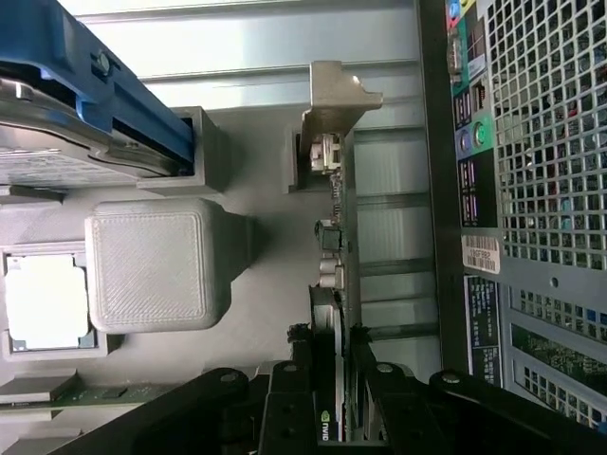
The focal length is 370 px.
What's the depth to the grey block located at 152,265? Measure in cm. Just the number.
7.8
Depth of the spot at 247,15 from the viewer? Measure in cm. Just the number.
22.1
Is the spot at 413,133 more in the foreground than the gpu located at 334,246? Reply YES or NO.
NO
